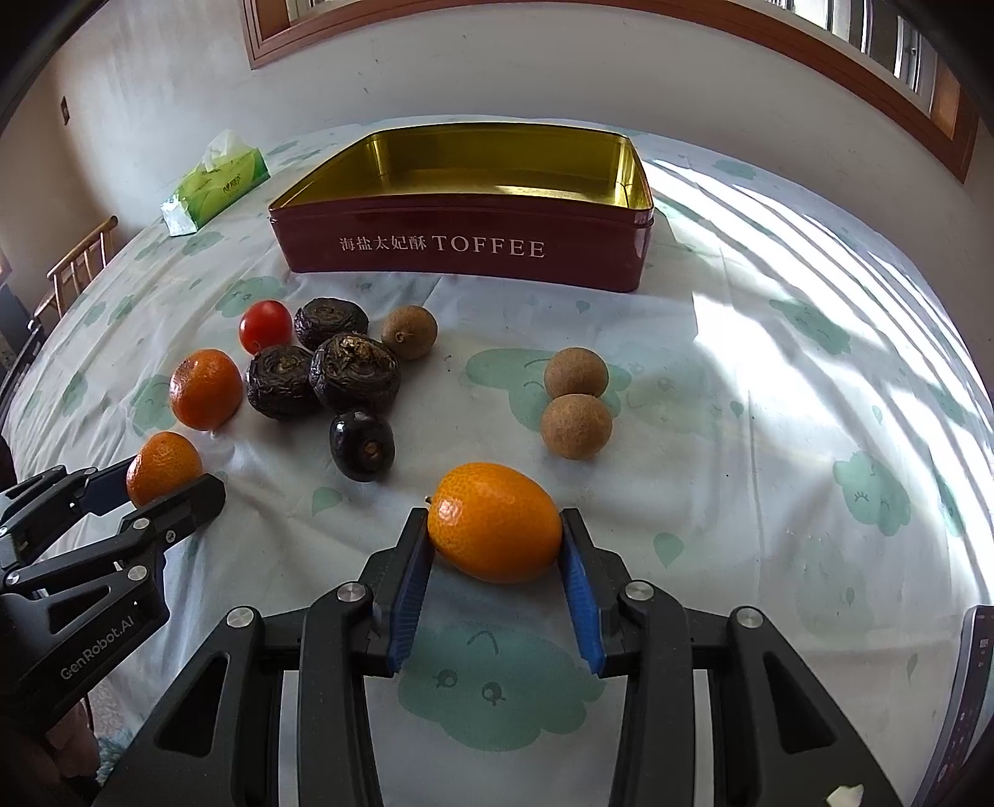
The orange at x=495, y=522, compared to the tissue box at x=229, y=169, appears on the right side in the image.
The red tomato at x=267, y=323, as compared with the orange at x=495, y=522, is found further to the left in the image.
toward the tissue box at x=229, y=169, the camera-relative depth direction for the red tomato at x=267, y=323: farther
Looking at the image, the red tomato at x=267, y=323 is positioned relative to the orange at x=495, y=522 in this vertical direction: up.
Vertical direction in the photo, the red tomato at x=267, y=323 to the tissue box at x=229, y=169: up.
